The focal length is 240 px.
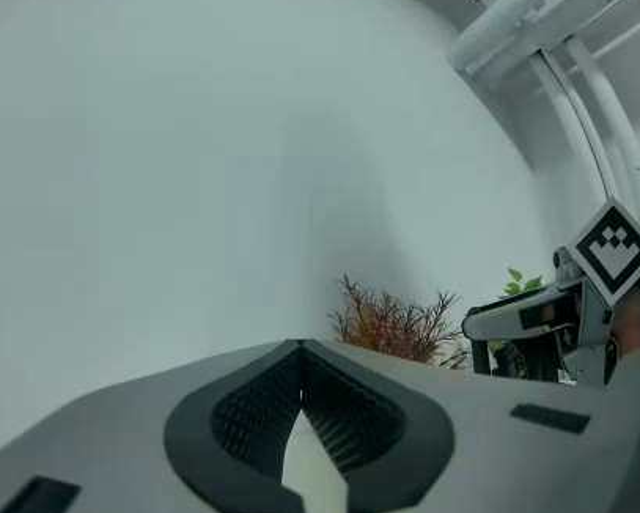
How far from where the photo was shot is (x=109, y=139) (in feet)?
1.002

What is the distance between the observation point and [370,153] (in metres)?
0.534

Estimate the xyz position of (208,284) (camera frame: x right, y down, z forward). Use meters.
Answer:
(-0.180, 0.048, 0.362)

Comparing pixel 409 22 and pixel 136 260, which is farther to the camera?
pixel 409 22

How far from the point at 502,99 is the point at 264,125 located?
1436mm

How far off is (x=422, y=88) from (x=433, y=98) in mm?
53

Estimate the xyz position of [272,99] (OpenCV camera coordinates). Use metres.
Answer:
(-0.101, -0.346, 0.451)

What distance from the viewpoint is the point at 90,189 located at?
290 mm

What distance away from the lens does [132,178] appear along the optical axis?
0.323 metres

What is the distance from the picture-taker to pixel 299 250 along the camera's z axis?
1.419 ft

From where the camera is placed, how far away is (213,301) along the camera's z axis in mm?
362

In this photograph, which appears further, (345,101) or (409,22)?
(409,22)

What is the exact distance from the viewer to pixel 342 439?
8.8cm

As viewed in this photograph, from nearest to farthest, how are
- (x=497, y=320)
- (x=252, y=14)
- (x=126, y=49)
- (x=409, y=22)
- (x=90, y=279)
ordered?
(x=497, y=320), (x=90, y=279), (x=126, y=49), (x=252, y=14), (x=409, y=22)

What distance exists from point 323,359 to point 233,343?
32.1cm

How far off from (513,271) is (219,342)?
686 millimetres

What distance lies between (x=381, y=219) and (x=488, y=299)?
435mm

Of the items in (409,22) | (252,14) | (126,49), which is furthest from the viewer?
(409,22)

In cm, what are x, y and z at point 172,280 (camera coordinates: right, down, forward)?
(-23.3, 4.4, 33.8)

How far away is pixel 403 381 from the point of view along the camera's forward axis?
7.7 cm

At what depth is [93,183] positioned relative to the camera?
0.959ft

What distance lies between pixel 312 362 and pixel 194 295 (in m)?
0.317
